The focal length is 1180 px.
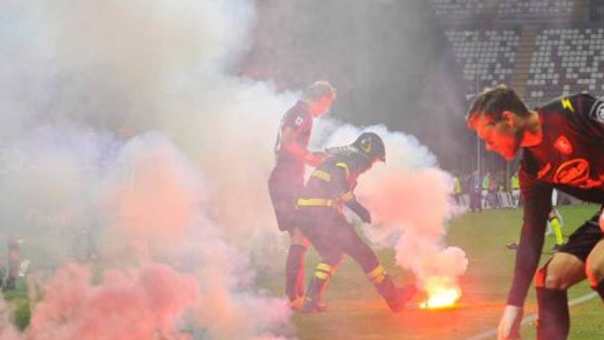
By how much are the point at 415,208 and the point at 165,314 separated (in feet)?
27.9

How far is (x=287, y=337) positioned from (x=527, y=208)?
3656mm

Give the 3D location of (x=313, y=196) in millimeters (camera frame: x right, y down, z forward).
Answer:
(107, 245, 10843)

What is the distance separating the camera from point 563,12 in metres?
47.1

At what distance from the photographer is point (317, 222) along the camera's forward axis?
35.4 ft

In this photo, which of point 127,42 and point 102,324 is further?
point 127,42

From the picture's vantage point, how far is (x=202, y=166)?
16433 mm

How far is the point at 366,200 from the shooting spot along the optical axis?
15.8m

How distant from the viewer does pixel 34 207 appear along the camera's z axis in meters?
16.6

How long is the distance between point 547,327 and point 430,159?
9.61 m

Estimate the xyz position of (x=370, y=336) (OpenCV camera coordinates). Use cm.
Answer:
(58, 140, 990)

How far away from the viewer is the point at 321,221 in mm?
10756

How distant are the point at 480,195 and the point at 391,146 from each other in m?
27.0

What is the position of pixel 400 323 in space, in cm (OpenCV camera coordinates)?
(90, 139, 1072)

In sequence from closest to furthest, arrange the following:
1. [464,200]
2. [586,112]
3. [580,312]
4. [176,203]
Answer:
[586,112]
[580,312]
[176,203]
[464,200]

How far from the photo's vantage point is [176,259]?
13.5 meters

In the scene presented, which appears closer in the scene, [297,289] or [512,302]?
[512,302]

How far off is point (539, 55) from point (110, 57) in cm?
3783

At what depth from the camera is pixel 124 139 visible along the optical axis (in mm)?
14783

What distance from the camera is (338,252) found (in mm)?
10990

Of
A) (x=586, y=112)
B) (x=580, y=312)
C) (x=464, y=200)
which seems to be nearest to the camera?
(x=586, y=112)

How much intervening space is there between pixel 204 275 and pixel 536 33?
39140 millimetres

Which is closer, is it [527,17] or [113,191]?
[113,191]
